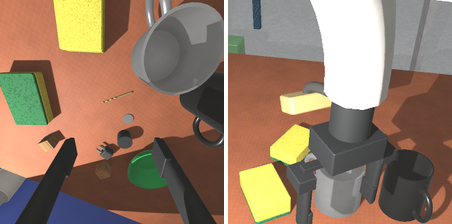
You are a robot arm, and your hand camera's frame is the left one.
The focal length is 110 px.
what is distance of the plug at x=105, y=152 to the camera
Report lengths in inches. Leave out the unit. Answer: 10.2
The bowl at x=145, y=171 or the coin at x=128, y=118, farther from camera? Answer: bowl
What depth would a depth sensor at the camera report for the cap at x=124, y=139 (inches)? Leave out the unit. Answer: 9.2
